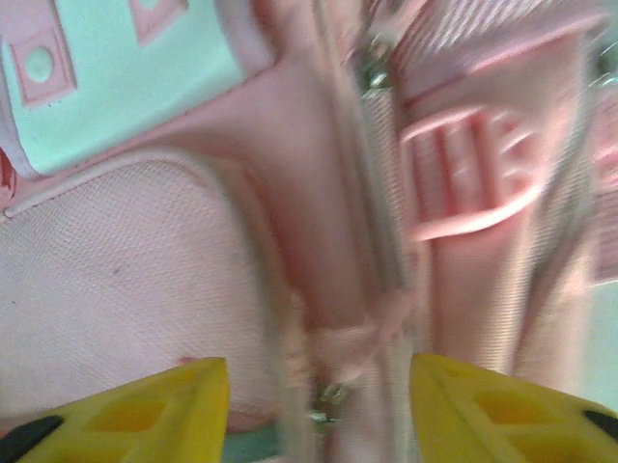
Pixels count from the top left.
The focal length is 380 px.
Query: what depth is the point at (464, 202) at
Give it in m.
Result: ~0.099 m
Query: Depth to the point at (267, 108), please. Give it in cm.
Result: ~12.4 cm
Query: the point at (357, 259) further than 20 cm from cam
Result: no
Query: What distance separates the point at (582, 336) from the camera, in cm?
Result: ~11.3 cm
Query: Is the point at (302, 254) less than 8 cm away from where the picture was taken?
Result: no
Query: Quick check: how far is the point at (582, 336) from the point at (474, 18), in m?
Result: ~0.098 m
